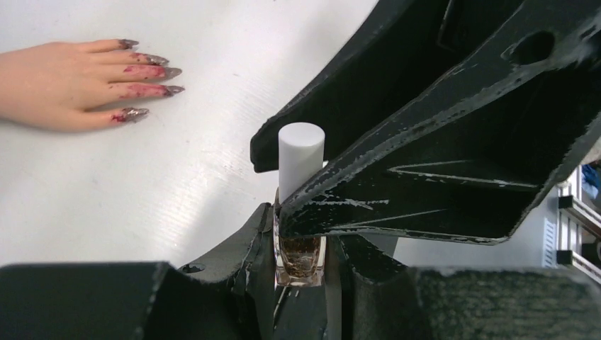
Question: What is the direct line distance between point (505, 142) and point (248, 247)?
A) 18.7 cm B) 9.0 cm
Answer: B

Question: Do you think point (405, 193) or point (49, 115) is closer to the camera?
A) point (49, 115) B) point (405, 193)
Answer: B

Question: Please tell me whether point (324, 62) or point (154, 161) is farther from the camera.
A) point (154, 161) B) point (324, 62)
Answer: B

